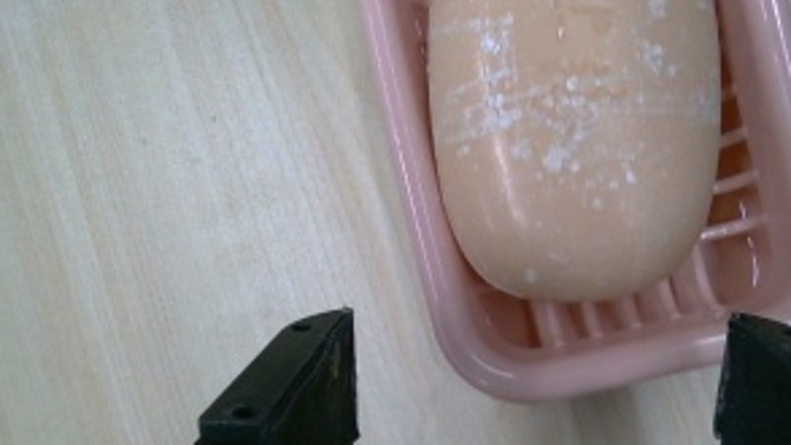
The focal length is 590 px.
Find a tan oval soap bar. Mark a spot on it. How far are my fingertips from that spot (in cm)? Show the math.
Where the fingertips would meet: at (526, 338), depth ≈ 11.2 cm
Tan oval soap bar: at (573, 63), depth ≈ 10.8 cm
Ahead = object depth - fingertip depth = 10.8 - 11.2 = -0.4 cm
Right of the fingertips ≈ 0.8 cm
Down from the fingertips ≈ -5.1 cm
Distance = √(ahead² + right² + down²) = √((-0.4)² + 0.8² + (-5.1)²) = 5.2 cm
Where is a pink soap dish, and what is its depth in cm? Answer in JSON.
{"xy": [533, 351], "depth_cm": 12.4}
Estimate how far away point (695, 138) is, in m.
0.110
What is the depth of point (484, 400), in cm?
15.5
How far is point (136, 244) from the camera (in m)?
0.164
